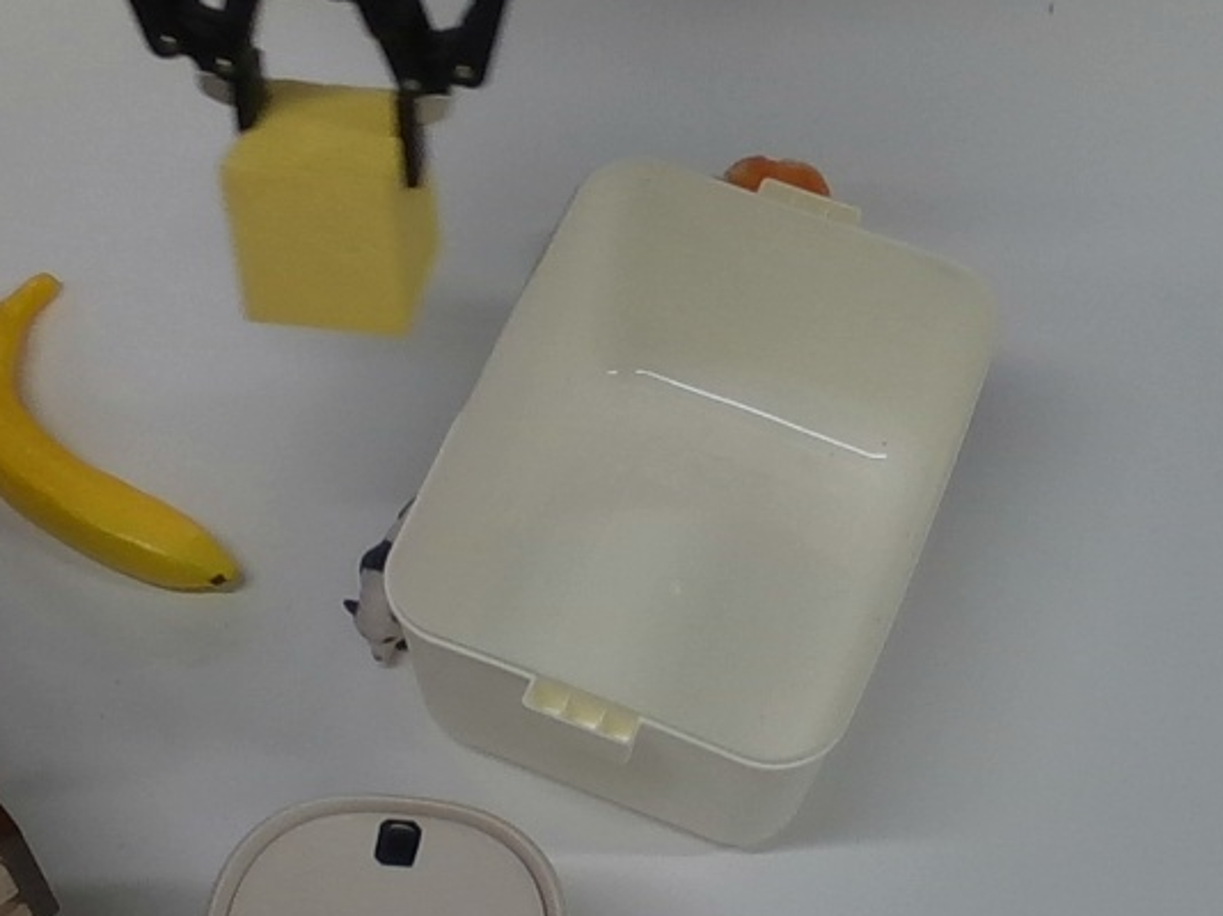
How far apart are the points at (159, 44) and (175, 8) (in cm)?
1.4
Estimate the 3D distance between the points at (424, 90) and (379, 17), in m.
0.036
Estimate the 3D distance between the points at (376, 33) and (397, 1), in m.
0.014
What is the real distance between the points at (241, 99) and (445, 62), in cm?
7.6
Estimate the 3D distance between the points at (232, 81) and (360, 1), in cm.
6.1
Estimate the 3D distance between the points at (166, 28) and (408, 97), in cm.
8.3
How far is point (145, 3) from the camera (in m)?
0.672
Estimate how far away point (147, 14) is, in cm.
67.5
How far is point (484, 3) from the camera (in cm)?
65.7
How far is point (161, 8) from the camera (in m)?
0.672
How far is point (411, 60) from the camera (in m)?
0.676
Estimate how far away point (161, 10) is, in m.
0.673
